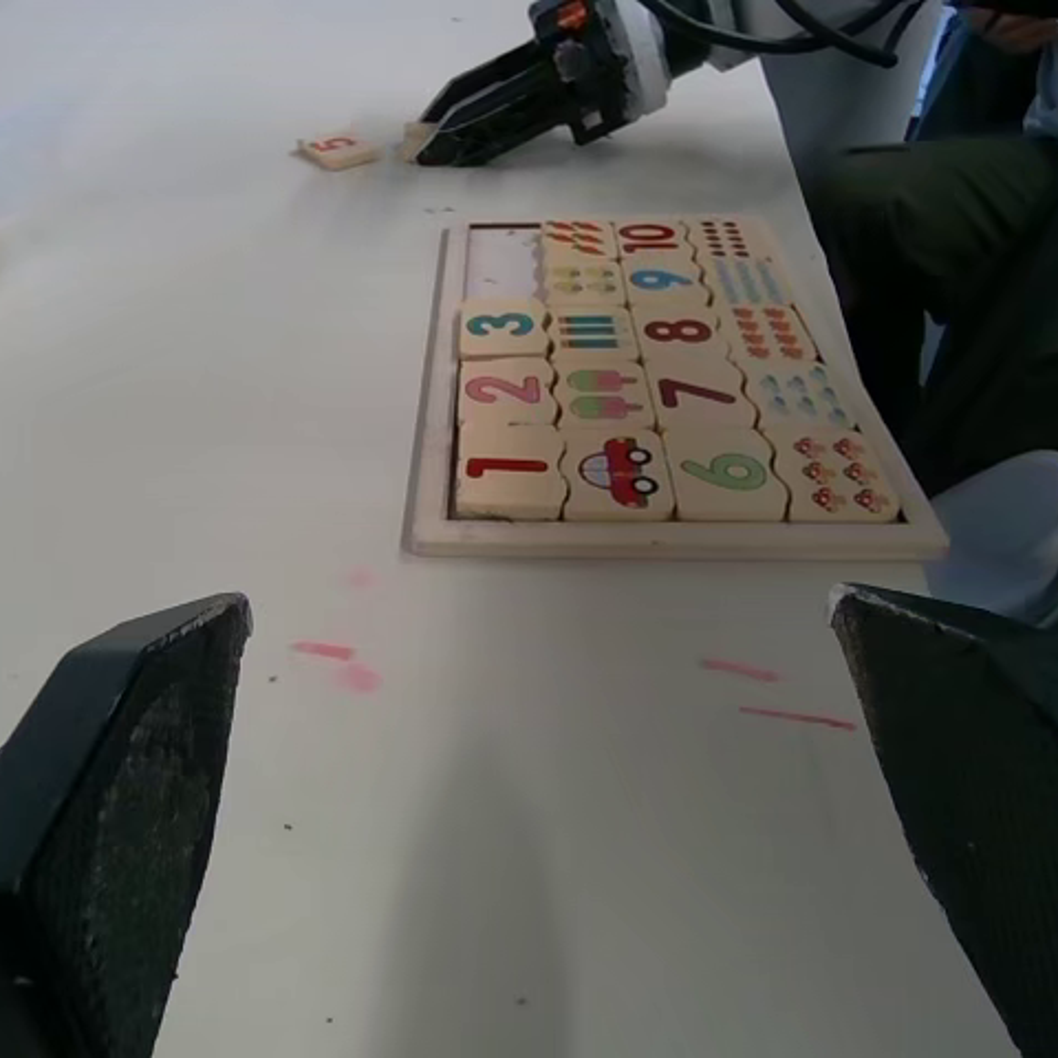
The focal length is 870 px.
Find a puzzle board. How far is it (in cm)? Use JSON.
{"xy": [633, 397], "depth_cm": 25.2}
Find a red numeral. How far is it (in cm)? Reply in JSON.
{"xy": [477, 463], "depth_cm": 22.8}
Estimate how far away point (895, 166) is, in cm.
91.4
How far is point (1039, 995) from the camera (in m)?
0.067
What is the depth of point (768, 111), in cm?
47.3
